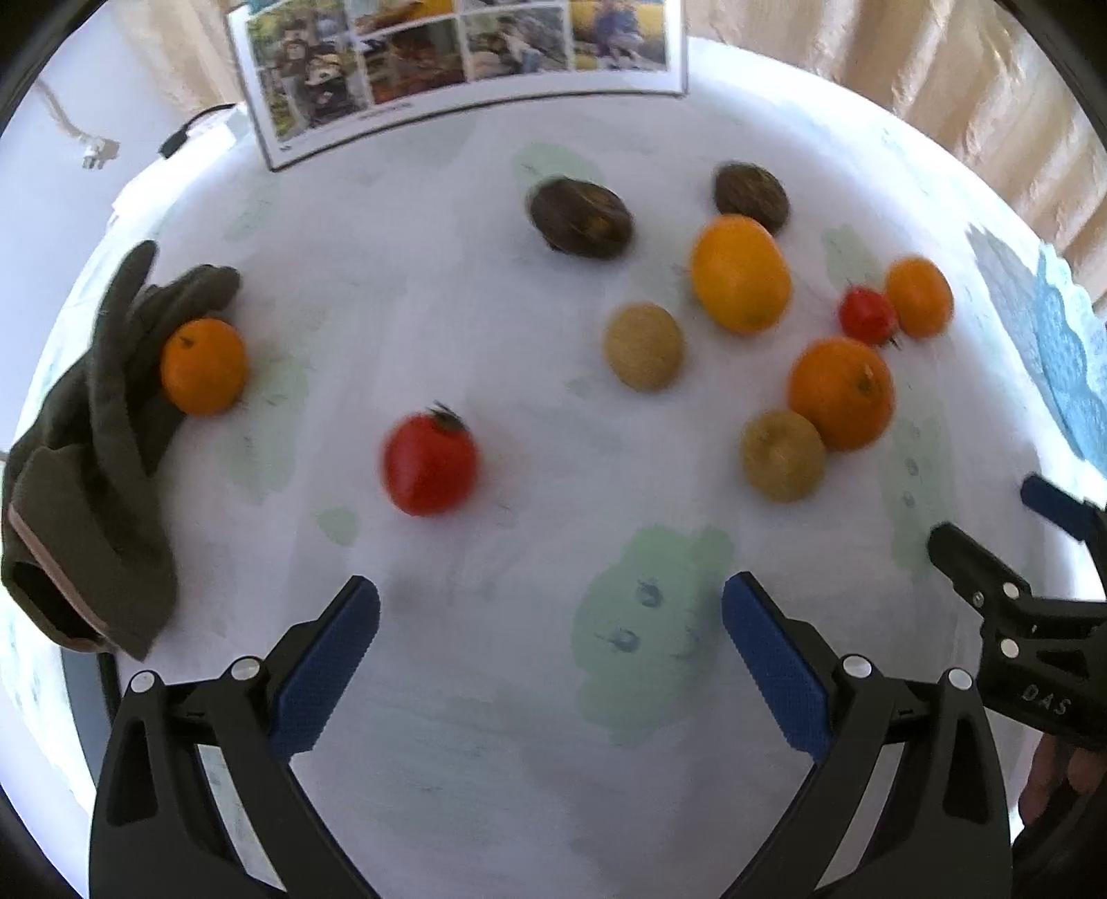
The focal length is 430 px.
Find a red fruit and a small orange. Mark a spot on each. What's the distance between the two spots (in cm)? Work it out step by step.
Red fruit: pixel (428, 460), depth ~ 10.2 cm
Small orange: pixel (205, 366), depth ~ 11.9 cm
Gap in the image plane ~ 10.5 cm
Depth gap = 11.9 - 10.2 = 1.7 cm
Straight-line distance = sqrt(gap in the image plane**2 + depth gap**2) = sqrt(10.5**2 + 1.7**2) = 10.6 cm
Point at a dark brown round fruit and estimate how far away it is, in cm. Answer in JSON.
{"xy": [747, 191], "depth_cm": 14.3}
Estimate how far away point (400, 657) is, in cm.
10.7
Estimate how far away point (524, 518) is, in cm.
11.9
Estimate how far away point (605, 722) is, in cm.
10.0
